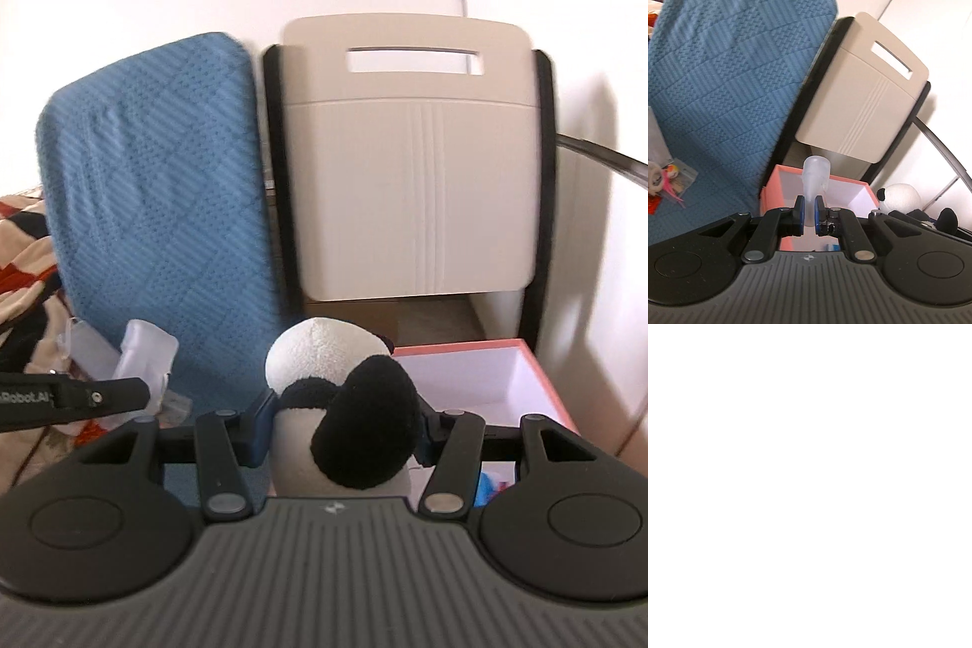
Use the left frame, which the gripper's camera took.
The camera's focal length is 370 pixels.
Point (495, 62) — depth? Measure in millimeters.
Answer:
around 306 mm
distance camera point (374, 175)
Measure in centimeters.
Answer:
around 37.9 cm
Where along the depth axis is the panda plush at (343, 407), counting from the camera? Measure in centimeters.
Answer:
around 9.3 cm
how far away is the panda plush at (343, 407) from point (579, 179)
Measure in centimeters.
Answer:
around 61.5 cm
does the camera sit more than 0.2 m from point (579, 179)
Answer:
yep
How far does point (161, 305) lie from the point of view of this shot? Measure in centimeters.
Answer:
around 48.0 cm
